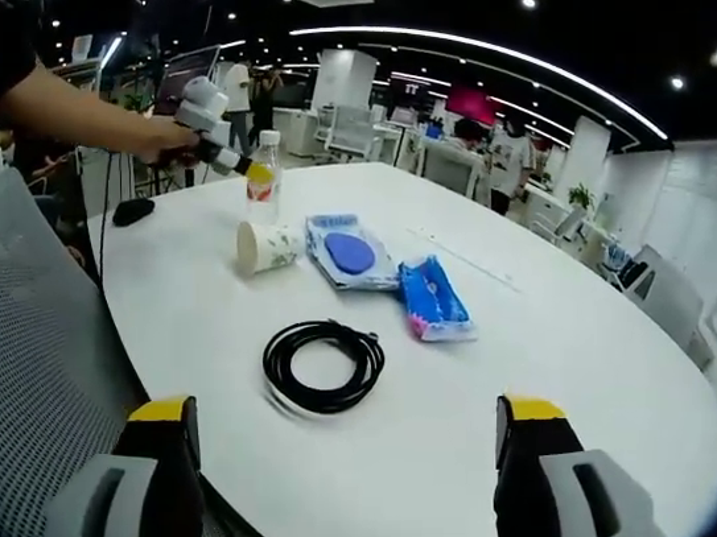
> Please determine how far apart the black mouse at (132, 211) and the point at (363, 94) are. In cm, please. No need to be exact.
636 centimeters.
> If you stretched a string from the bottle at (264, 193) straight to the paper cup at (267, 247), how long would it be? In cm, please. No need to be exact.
13 centimeters.
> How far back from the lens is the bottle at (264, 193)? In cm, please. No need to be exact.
42 centimeters.
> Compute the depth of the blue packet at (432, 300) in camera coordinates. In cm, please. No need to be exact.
38 centimeters.
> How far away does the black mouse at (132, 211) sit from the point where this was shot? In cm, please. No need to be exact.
41 centimeters.
